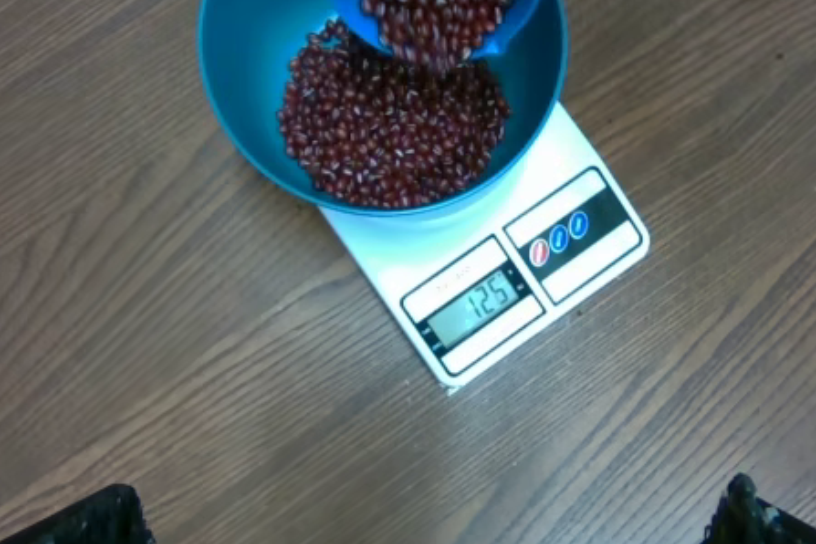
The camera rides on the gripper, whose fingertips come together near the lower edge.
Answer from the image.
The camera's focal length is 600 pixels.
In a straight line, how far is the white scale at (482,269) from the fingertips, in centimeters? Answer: 25.8
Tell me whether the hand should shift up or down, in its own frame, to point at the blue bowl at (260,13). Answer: up
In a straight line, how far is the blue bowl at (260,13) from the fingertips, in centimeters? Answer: 29.3
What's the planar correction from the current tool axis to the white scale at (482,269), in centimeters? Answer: right by 2.5, down by 5.9
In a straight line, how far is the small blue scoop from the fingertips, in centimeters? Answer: 20.5
